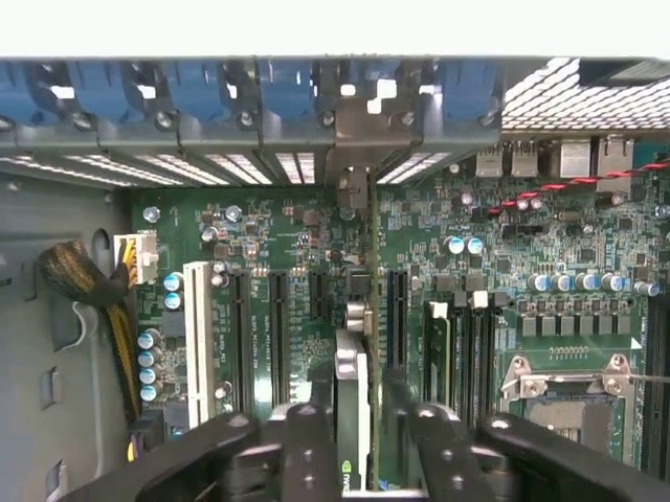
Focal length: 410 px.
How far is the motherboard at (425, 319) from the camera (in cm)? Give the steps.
Actual size ≈ 27.2 cm
Endpoints: (138, 346), (648, 299)
Apparent size = √((648 − 138)² + (346 − 299)²) = 512 px
Depth = focal length × actual size ÷ apparent size = 410 × 27.2 ÷ 512 = 21.8 cm
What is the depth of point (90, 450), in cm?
18.2
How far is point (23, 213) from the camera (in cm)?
14.3
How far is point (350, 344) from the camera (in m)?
0.16
